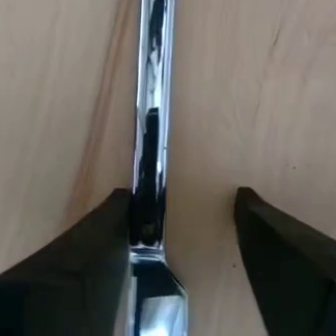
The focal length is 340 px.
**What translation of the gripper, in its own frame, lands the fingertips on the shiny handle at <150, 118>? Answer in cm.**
1.0 centimeters left, then 3.1 centimeters up, then 0.2 centimeters back.

